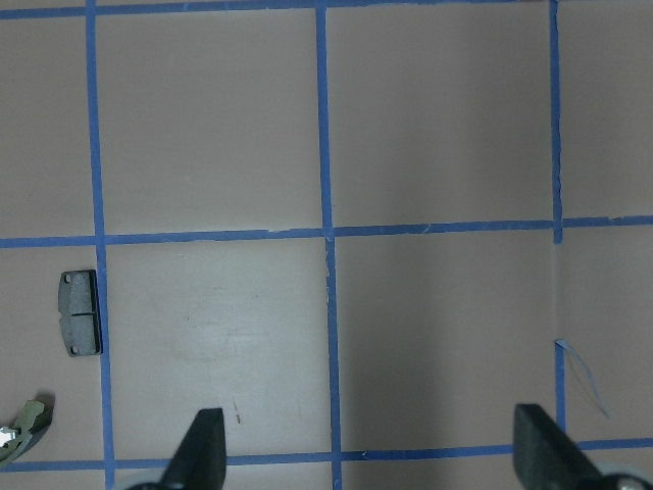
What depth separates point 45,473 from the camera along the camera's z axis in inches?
19.76

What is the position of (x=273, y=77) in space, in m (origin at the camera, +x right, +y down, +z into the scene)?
(-0.058, -0.178, 0.496)

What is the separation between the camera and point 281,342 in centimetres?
50.2

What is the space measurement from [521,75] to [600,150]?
0.12m

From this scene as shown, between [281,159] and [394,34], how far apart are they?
0.581 feet

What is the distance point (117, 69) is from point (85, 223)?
6.45 inches

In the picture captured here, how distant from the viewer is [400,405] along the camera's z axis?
1.655 ft

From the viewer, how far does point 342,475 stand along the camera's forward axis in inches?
19.89

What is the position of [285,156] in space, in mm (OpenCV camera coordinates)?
(-46, -95, 498)

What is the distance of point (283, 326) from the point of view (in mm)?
502

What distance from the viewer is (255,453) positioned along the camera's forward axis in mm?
504

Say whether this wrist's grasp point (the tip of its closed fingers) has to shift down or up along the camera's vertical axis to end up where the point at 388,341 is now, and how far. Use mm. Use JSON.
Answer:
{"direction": "down", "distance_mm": 43}

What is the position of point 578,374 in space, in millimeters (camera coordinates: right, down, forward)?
(266, 136, 505)

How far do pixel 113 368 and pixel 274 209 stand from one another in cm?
23.9

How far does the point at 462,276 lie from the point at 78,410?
0.43 m

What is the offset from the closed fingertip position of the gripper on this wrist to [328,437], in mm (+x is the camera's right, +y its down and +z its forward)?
(-14, 146, 344)

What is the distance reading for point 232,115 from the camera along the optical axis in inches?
19.53

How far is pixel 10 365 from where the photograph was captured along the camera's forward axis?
19.66 inches

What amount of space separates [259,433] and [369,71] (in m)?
0.40

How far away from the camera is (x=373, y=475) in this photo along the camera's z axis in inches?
19.90

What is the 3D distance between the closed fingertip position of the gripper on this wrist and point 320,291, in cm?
34.2

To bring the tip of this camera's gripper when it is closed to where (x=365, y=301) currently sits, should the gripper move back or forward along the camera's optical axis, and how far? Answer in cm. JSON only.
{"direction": "forward", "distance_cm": 34.2}
